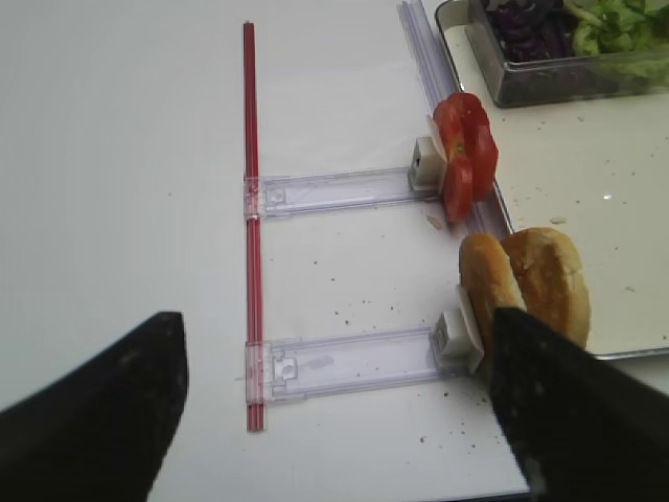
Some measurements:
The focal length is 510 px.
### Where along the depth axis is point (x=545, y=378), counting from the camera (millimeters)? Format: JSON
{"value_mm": 87}

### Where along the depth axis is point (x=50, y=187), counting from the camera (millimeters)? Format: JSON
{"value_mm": 420}

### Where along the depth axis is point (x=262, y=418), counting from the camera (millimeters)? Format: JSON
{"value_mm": 316}

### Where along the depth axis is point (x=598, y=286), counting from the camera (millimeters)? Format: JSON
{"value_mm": 358}

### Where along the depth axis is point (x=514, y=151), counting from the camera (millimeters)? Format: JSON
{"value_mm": 426}

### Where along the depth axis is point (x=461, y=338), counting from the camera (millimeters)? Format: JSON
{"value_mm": 295}

